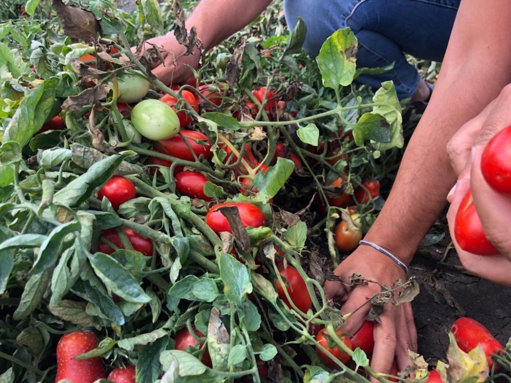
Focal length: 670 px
the green unripe tomato at column 155, row 120 camera distance:
793 mm
depth at the red tomato at column 471, row 229:
648 mm
sensor-to-beaded bracelet distance:
858 mm
depth at the green leaf at column 89, row 182:
647 mm
nearest to cam (pixel column 487, row 36|pixel column 126, row 284):
pixel column 126, row 284
depth to pixel column 233, row 279:
654 mm
